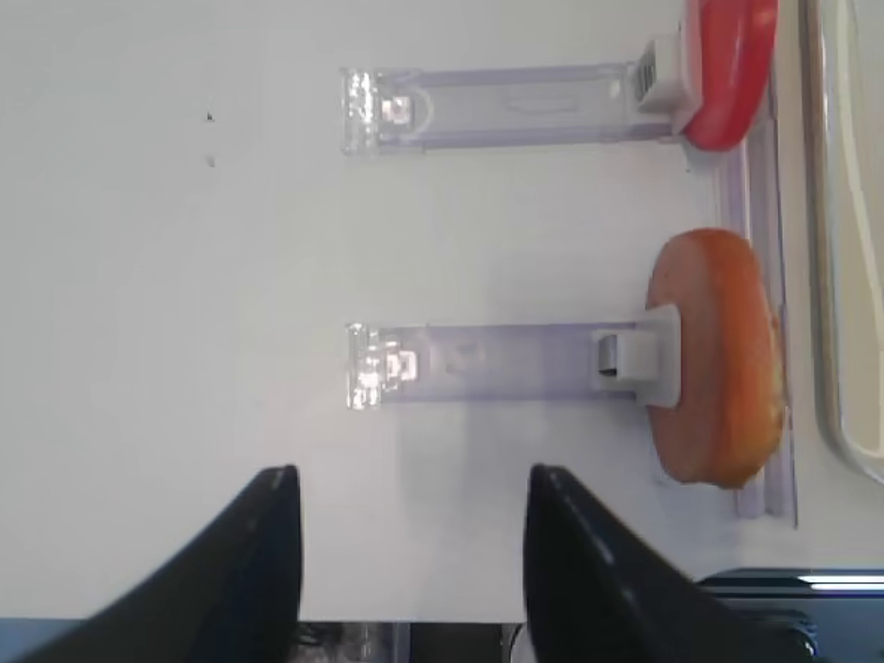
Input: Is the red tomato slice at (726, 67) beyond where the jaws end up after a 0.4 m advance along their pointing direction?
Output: No.
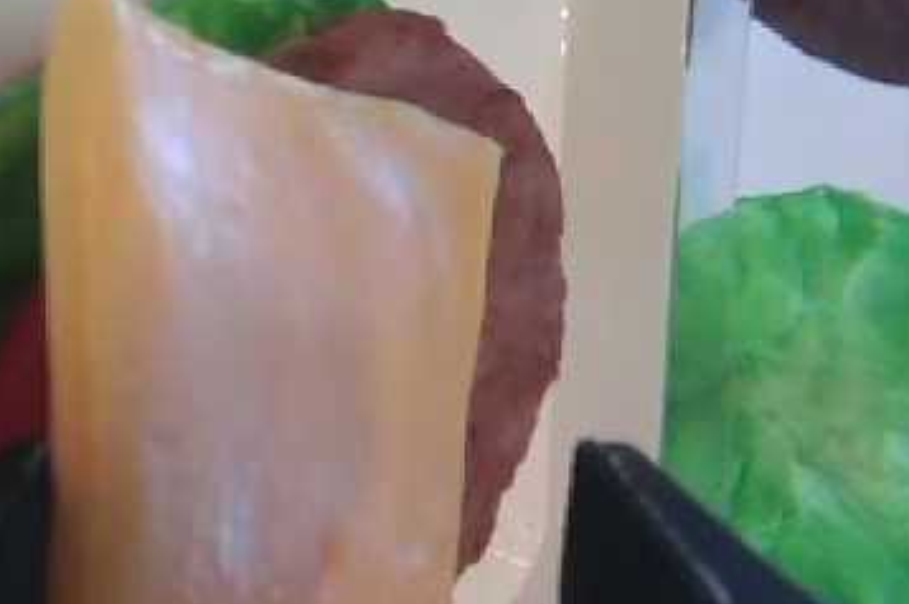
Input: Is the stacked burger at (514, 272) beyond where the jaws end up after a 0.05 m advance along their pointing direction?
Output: Yes.
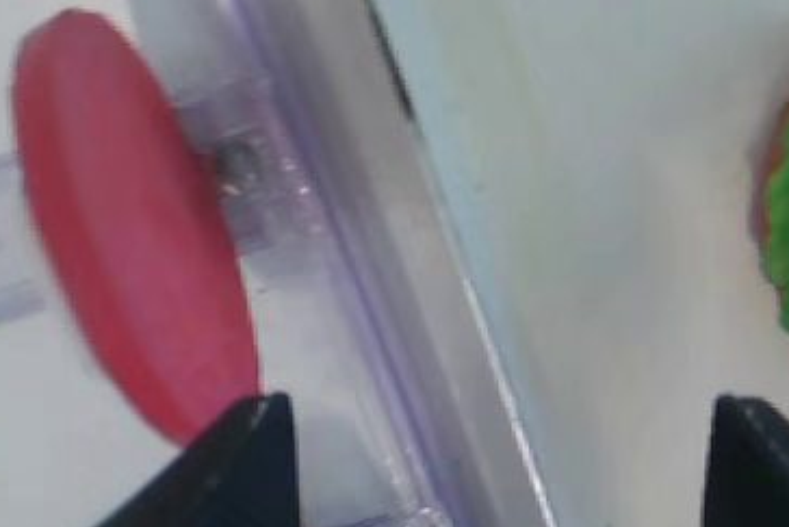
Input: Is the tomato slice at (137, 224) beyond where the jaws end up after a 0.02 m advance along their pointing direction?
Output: Yes.
